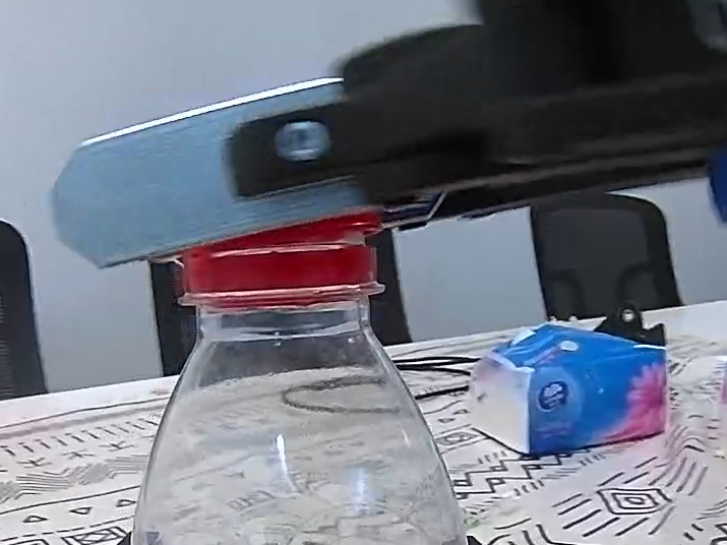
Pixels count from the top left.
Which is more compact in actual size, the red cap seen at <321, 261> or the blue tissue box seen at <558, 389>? the red cap
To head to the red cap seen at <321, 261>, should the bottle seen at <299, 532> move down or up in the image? up
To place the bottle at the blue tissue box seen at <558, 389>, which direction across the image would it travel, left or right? right
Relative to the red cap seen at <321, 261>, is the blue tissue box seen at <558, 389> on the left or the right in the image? right
